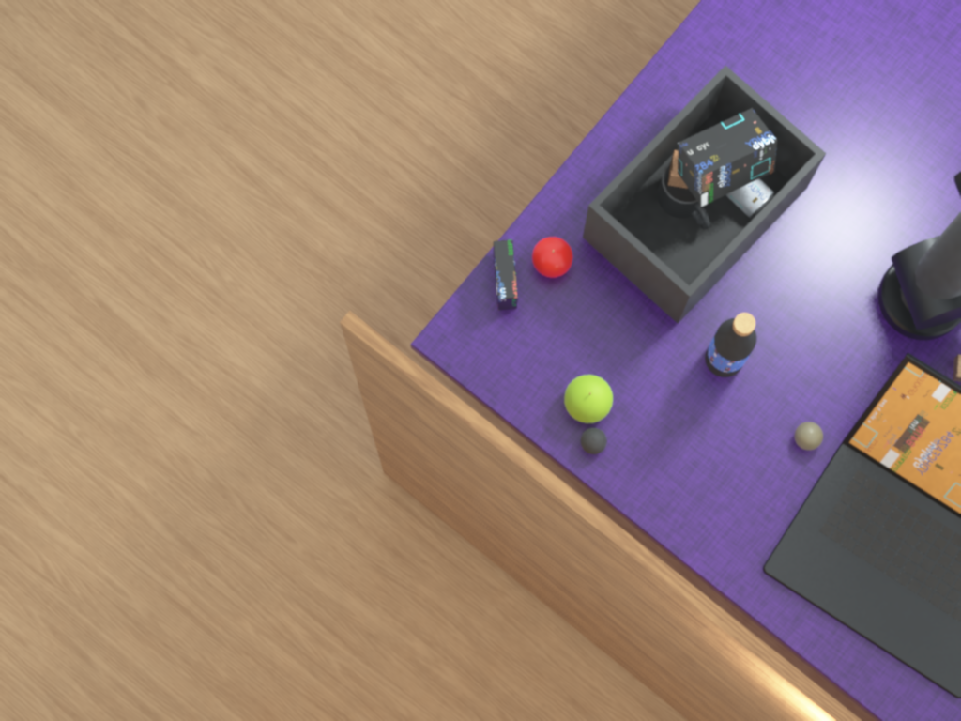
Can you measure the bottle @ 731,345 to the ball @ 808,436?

0.21 meters

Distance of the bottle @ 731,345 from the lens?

2.81 meters

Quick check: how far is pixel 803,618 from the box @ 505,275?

0.68 meters

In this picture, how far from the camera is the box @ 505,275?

2.92 meters

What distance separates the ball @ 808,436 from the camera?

2.90 meters

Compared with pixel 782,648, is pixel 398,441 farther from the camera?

nope

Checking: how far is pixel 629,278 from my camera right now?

2.99 meters

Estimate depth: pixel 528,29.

3.90 meters

